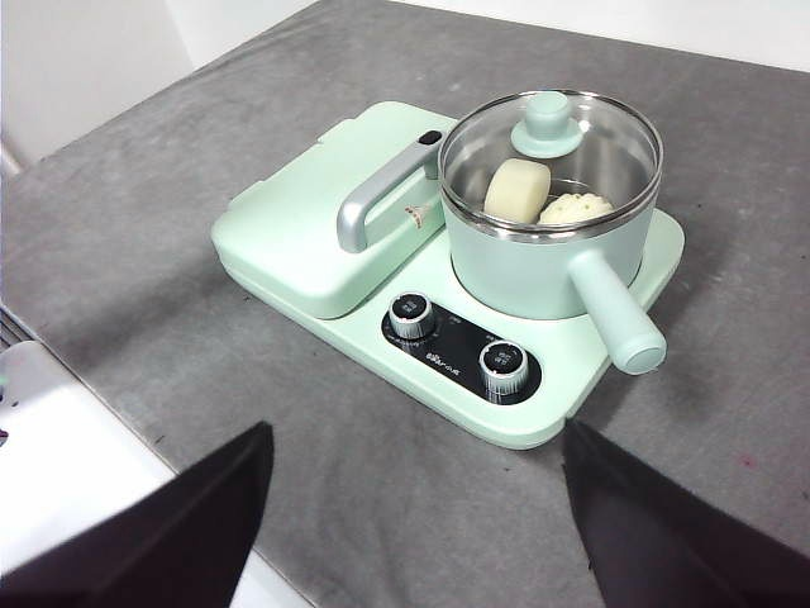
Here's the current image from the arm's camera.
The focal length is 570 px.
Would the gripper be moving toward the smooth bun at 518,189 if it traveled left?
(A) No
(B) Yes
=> A
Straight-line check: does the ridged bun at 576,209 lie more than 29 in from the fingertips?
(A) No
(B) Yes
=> A
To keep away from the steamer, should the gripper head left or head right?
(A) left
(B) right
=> A
